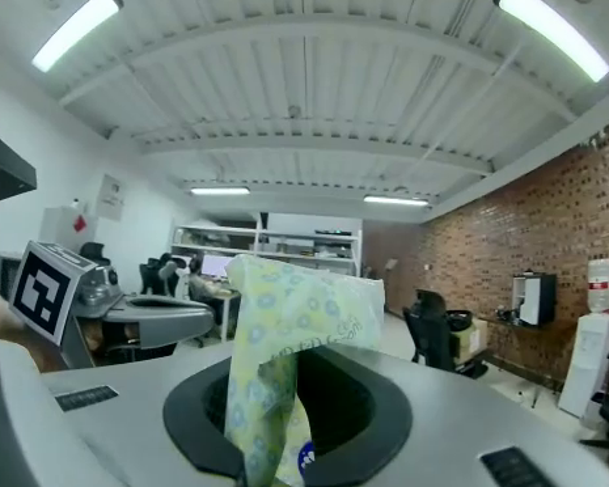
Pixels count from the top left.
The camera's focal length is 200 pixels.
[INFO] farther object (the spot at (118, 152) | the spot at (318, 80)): spot at (118, 152)
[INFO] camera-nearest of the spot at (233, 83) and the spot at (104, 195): spot at (233, 83)
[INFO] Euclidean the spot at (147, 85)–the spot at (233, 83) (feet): 4.9
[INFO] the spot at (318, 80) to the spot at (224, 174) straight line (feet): 13.9
